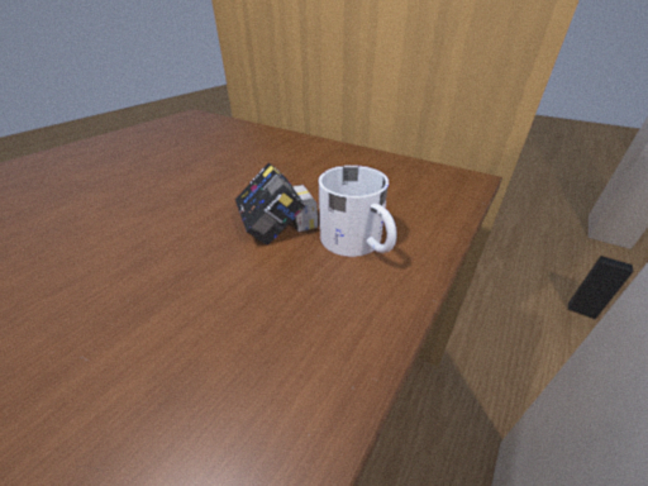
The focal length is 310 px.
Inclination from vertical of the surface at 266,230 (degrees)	0
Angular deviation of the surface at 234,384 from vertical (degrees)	90
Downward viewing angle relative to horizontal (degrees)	38
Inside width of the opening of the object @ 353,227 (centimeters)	8.1
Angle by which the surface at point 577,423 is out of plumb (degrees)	0
